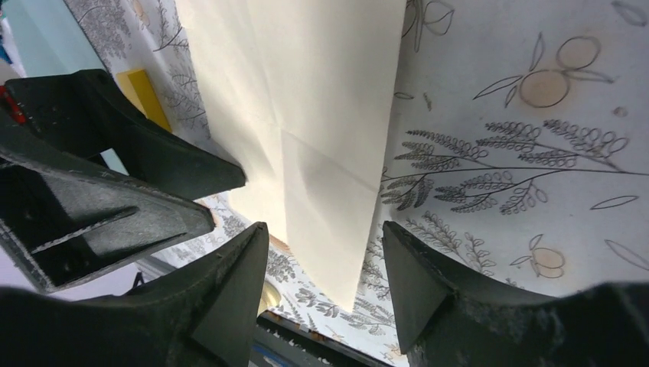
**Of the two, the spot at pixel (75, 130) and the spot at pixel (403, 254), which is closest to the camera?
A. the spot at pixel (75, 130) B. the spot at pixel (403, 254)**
B

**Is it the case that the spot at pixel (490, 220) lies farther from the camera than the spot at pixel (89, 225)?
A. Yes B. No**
B

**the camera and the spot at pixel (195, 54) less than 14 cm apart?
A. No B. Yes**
A

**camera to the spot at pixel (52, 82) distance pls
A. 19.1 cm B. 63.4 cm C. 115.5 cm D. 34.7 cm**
A

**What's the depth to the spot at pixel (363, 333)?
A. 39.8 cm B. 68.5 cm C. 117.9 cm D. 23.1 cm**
D

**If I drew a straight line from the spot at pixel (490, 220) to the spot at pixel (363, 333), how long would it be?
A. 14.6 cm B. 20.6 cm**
A

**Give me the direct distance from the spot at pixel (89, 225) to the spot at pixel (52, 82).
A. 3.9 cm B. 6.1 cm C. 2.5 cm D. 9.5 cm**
D

